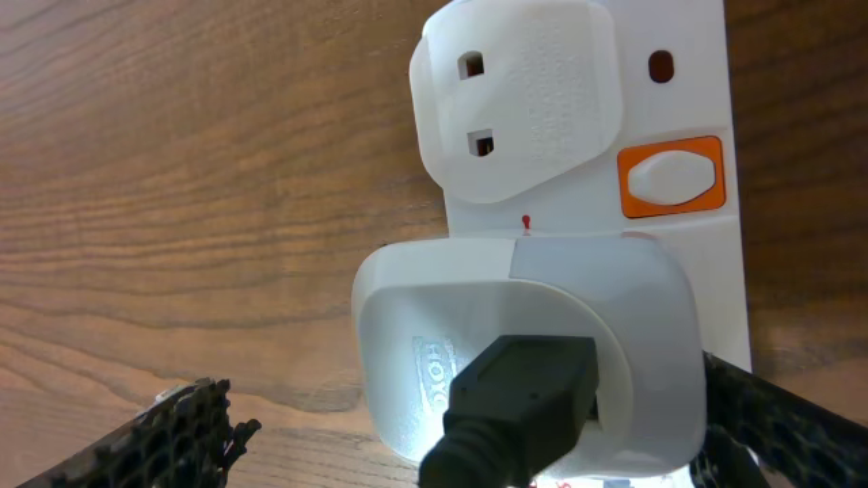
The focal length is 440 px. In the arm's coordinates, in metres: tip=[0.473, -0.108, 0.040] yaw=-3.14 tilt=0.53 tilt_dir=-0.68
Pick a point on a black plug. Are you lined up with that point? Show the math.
Black plug: pixel (522, 392)
Spot straight below the gripper: (428, 403)
Offset right in the image: about 0.027 m
Offset up in the image: about 0.021 m
Image right, in the arm's axes = (cos(yaw), sin(yaw)) = (cos(-3.14), sin(-3.14)) = (-1.000, -0.002)
Image up, in the arm's axes = (-sin(yaw), cos(yaw)) = (0.002, -1.000)
Move = offset right * image right + offset up * image up = 0.027 * (-1.000, -0.002) + 0.021 * (0.002, -1.000) = (-0.027, -0.021) m
New position = tip + move = (0.473, -0.108) + (-0.027, -0.021) = (0.446, -0.129) m
Distance to move = sqrt((-0.027)^2 + (-0.021)^2) = 0.034 m
Lined up (within 0.02 m)? 0.034 >= 0.02, so no
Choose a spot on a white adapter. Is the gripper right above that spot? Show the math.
White adapter: pixel (571, 88)
Spot straight below the gripper: (428, 403)
Offset right in the image: about 0.025 m
Offset up in the image: about 0.068 m
Image right, in the arm's axes = (cos(yaw), sin(yaw)) = (cos(-3.14), sin(-3.14)) = (-1.000, -0.002)
Image up, in the arm's axes = (-sin(yaw), cos(yaw)) = (0.002, -1.000)
Move = offset right * image right + offset up * image up = 0.025 * (-1.000, -0.002) + 0.068 * (0.002, -1.000) = (-0.025, -0.068) m
New position = tip + move = (0.473, -0.108) + (-0.025, -0.068) = (0.448, -0.176) m
Distance to move = sqrt((-0.025)^2 + (-0.068)^2) = 0.072 m
Lined up (within 0.02 m)? 0.072 >= 0.02, so no
